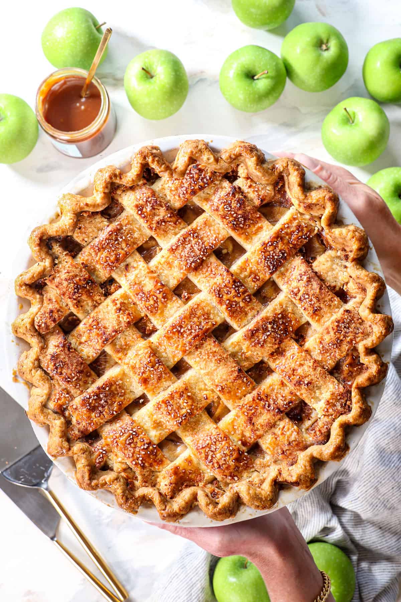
<question>Depth of the jar rim @ (78, 132) from the viewer? In centimetres, please.</question>
<answer>81.3 centimeters</answer>
<question>camera to the green apple @ (156, 84) distance pls
In centimetres, please.</question>
<answer>82.0 centimeters</answer>
<question>For this image, determine the depth of the gold spoon in jar @ (96, 61). In centimetres, please.</question>
<answer>79.9 centimeters</answer>
<question>Find the distance between the glass jar of caramel sauce @ (75, 113) and the camera. In centimetres, please.</question>
<answer>84.2 centimeters</answer>
<question>Is the gap between the camera and the spot at (134, 443) smaller than 100 centimeters?</question>
<answer>Yes</answer>
<question>quick q: the spot at (201, 195) under 34 centimeters from the cam?</question>
<answer>No</answer>
